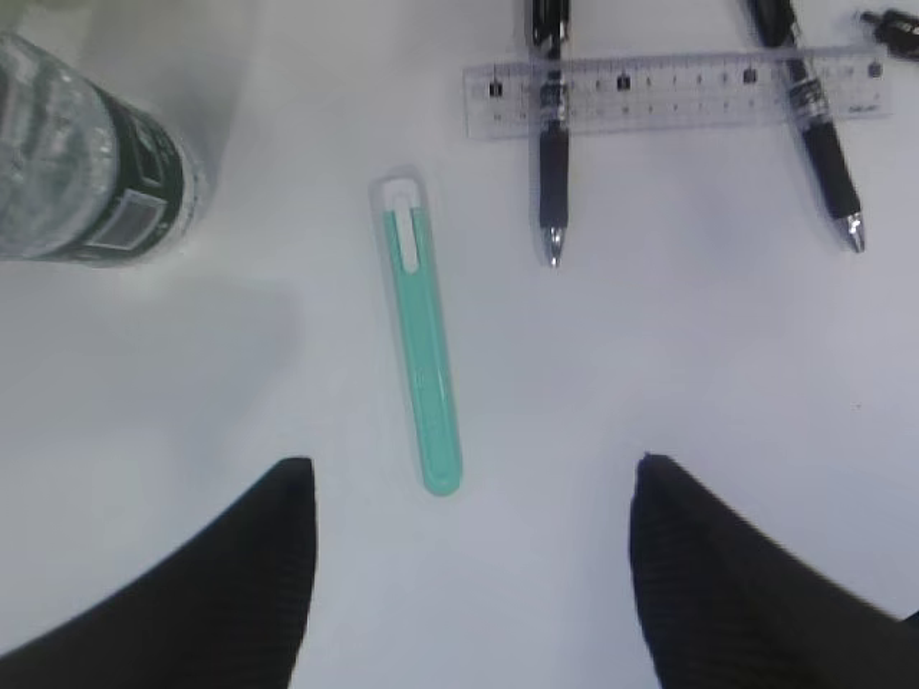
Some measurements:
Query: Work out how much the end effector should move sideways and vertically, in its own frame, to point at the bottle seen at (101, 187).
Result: left 10.0 centimeters, then up 3.8 centimeters
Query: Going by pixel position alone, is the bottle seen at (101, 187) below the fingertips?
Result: no
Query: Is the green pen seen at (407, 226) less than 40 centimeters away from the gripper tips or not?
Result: yes
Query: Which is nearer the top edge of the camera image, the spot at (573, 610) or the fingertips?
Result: the fingertips
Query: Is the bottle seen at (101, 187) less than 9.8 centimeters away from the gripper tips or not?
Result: no
